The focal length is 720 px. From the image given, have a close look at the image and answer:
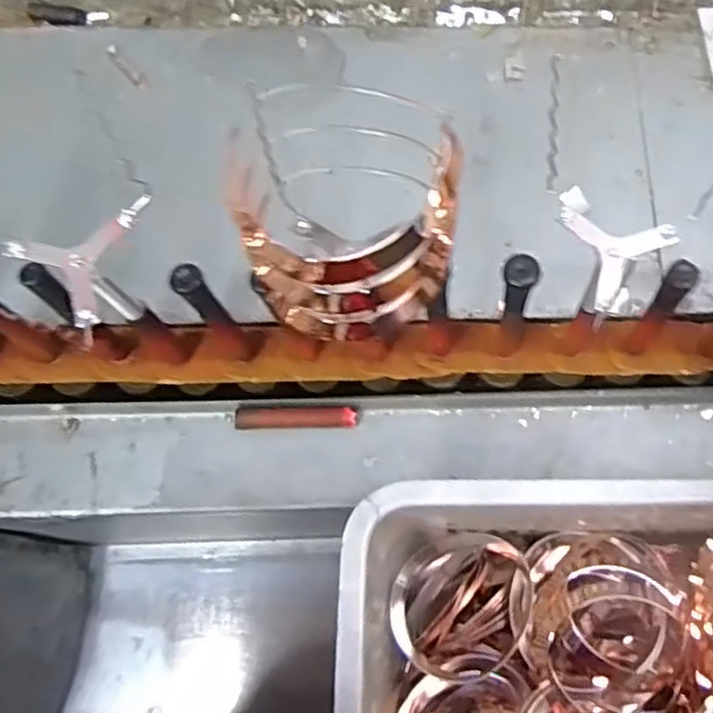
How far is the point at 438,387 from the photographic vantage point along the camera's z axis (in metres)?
0.619

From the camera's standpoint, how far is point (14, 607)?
66.3 cm

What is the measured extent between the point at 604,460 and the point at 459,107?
36.4 cm

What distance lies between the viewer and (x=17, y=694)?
2.153ft

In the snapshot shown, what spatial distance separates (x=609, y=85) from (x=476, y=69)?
0.130 metres

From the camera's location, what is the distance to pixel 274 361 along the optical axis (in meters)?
0.597

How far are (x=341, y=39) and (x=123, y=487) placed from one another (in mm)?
461

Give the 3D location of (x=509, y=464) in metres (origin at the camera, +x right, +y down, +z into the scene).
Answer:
(0.127, 0.087, 0.562)

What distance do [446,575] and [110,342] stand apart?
0.346 meters

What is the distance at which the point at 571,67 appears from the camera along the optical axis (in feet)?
2.217

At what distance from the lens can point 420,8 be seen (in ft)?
2.407

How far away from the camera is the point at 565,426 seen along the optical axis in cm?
57.3

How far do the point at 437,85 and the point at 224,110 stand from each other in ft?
0.663

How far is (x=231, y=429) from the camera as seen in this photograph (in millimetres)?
606

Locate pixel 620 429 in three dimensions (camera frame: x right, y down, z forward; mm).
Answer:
(222, 61, 567)

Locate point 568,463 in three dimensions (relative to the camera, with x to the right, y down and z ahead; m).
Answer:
(0.174, 0.086, 0.558)

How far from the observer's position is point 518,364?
575 mm

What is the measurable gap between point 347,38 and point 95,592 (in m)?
0.589
